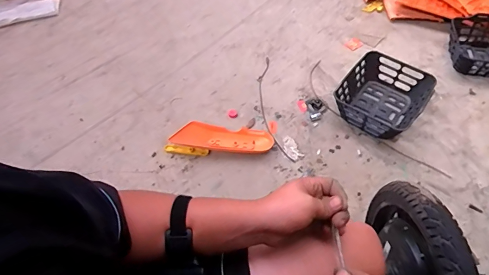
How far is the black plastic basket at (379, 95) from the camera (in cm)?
134.0
